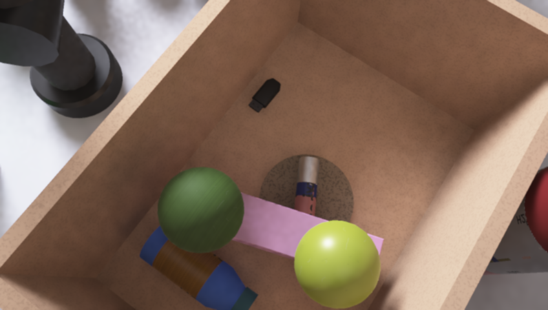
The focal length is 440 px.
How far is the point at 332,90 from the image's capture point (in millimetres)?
490

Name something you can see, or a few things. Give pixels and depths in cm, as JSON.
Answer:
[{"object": "ball", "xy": [337, 264], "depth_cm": 30.7}, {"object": "plug", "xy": [265, 95], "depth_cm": 47.5}, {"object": "battery", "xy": [307, 185], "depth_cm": 43.2}, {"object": "bottle", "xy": [198, 274], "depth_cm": 38.8}]

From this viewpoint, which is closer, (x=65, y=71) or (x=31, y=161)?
(x=65, y=71)

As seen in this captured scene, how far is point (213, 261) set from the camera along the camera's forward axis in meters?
0.398

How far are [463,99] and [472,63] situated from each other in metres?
0.058

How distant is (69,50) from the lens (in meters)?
0.399

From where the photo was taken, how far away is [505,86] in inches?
15.61

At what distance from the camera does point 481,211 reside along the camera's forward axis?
0.305 meters

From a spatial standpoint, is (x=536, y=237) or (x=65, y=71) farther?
(x=65, y=71)

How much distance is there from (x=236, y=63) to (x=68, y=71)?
16.2 centimetres

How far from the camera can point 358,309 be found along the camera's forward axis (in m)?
0.423

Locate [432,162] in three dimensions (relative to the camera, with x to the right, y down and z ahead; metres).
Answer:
(0.170, 0.008, 0.468)

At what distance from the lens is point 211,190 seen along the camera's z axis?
31.5 centimetres

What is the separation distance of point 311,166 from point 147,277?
19.5 cm

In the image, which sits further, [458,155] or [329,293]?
[458,155]

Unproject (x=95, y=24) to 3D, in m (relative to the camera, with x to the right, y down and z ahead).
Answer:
(-0.208, -0.152, 0.510)

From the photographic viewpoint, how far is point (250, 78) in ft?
1.584

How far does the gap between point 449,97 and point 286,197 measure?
0.662 feet
